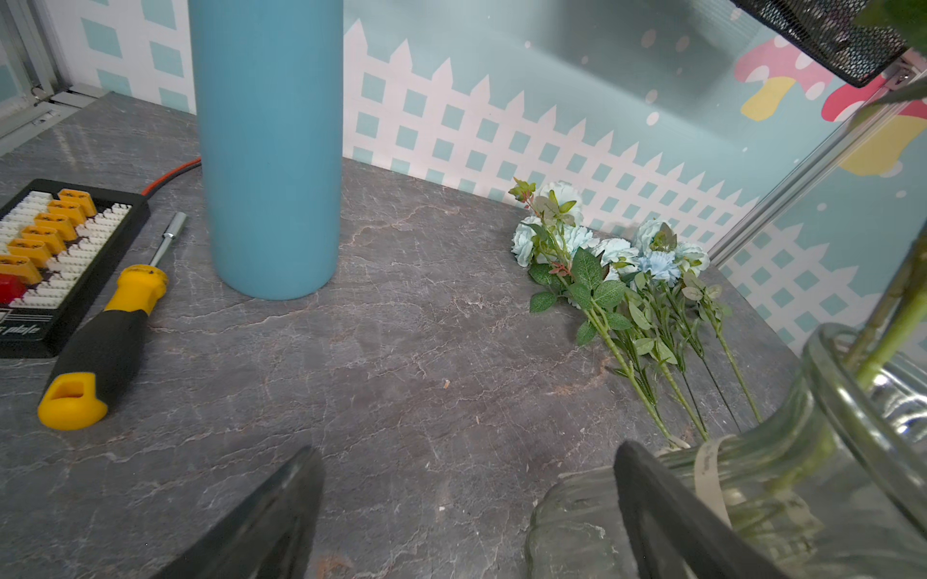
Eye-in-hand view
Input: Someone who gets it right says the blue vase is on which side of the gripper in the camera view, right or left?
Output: left
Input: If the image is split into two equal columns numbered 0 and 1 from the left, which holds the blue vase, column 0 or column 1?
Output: column 0
